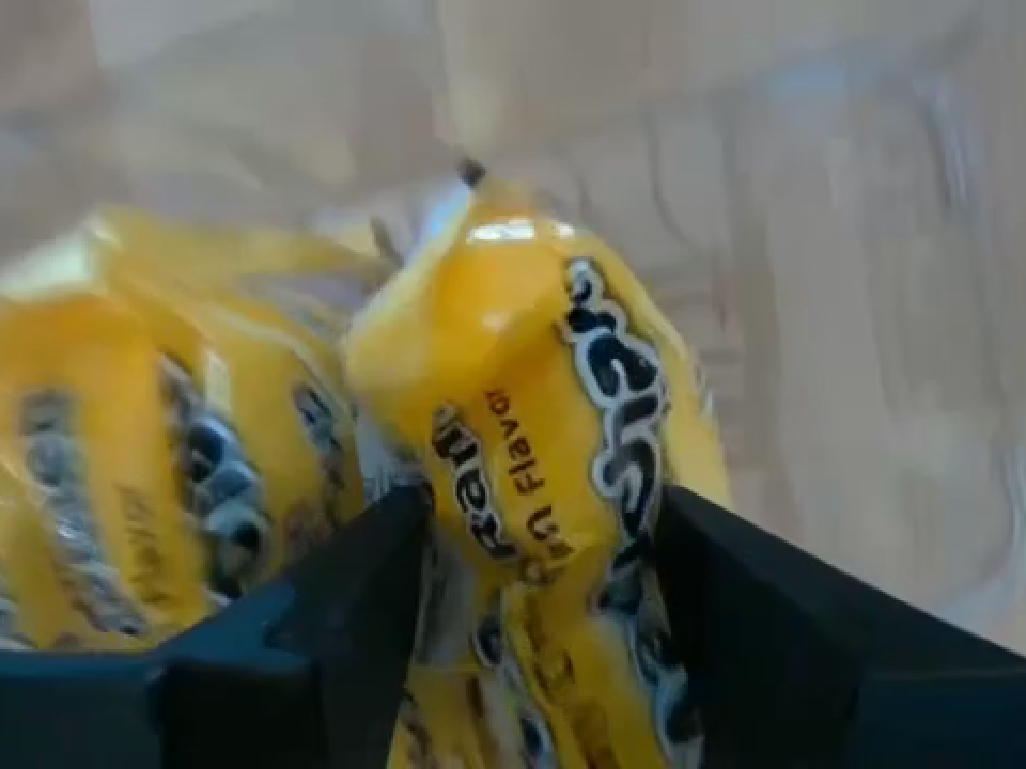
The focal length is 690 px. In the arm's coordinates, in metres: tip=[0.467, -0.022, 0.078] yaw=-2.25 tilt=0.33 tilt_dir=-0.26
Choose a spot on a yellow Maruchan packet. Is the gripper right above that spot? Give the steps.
Yellow Maruchan packet: pixel (554, 462)
Going straight down, the gripper lands at: (536, 512)
Offset right in the picture: about 0.003 m
Offset up in the picture: about 0.010 m
Picture right, in the arm's axes = (cos(yaw), sin(yaw)) = (cos(-2.25), sin(-2.25)) = (-0.628, -0.778)
Picture up, in the arm's axes = (-sin(yaw), cos(yaw)) = (0.778, -0.628)
Move = offset right * picture right + offset up * picture up = 0.003 * (-0.628, -0.778) + 0.010 * (0.778, -0.628) = (0.006, -0.009) m
Target = tip + move = (0.467, -0.022) + (0.006, -0.009) = (0.473, -0.031) m
Length of the move = sqrt(0.006^2 + (-0.009)^2) = 0.011 m
Lined up (within 0.02 m)? 0.011 < 0.02, so yes
